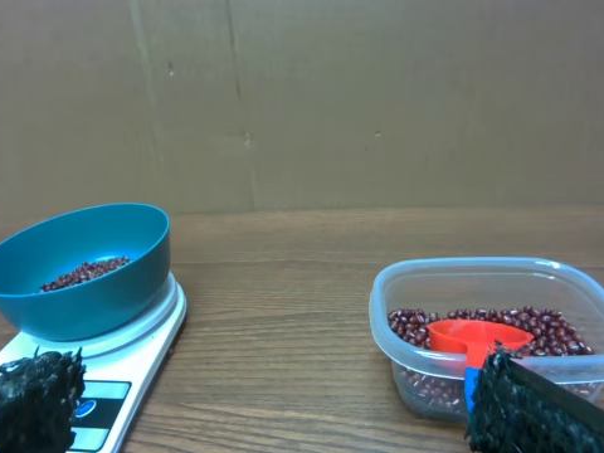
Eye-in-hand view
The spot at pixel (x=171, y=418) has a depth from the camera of 30.5 cm.
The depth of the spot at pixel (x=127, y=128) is 62.0 cm.
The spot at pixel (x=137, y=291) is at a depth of 33.4 cm.
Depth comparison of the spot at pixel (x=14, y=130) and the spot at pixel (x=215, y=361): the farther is the spot at pixel (x=14, y=130).
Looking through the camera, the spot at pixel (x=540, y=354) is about 29.4 cm away.
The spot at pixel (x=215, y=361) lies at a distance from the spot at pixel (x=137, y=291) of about 9.2 cm.
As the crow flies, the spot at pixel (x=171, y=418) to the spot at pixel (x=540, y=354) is 27.3 cm.
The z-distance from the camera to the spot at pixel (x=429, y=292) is 34.3 cm.
